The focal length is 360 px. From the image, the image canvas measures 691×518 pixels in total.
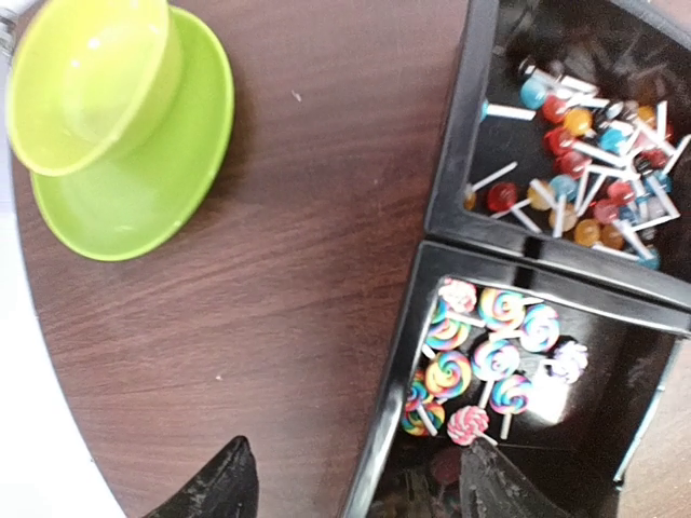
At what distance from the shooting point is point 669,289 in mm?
99

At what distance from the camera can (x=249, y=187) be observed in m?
0.182

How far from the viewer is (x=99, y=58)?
154mm

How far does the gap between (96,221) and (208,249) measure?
0.257ft

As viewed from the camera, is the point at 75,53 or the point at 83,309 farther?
the point at 83,309

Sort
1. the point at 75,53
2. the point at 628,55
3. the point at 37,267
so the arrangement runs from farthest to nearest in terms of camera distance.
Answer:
the point at 37,267
the point at 75,53
the point at 628,55

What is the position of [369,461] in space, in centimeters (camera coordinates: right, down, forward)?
(0.5, 6.7, 11.6)

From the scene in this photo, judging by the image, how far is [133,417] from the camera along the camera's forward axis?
207 mm

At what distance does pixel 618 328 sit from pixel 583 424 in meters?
0.067

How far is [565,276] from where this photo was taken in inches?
4.04

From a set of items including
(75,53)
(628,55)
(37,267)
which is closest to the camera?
(628,55)

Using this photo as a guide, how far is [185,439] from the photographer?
20.6 centimetres

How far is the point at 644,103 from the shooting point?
14.6 cm

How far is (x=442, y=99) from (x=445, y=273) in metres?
0.113

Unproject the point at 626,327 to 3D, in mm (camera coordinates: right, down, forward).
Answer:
(168, 36, 180)

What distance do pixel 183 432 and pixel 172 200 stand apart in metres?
0.148

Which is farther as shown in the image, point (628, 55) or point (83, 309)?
point (83, 309)

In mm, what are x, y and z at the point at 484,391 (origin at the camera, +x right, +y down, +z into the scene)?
(72, 67, 186)

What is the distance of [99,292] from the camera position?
0.195 m

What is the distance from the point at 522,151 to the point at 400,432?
16.9 centimetres

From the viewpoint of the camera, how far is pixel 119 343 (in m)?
0.199

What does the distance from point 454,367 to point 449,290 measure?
42mm
